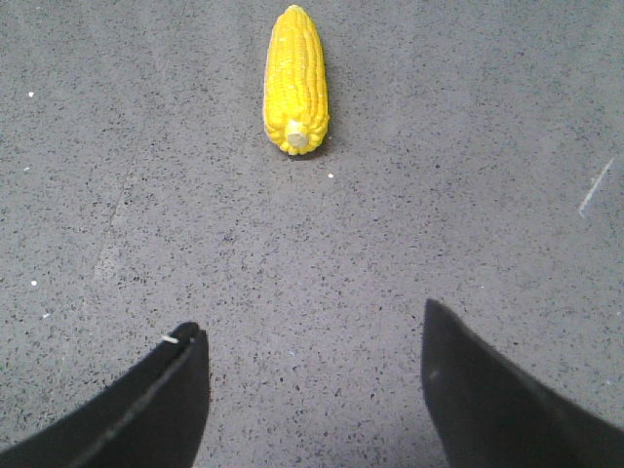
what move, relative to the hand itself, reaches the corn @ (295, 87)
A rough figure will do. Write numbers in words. one centimetre left, four centimetres up, twenty-seven centimetres forward
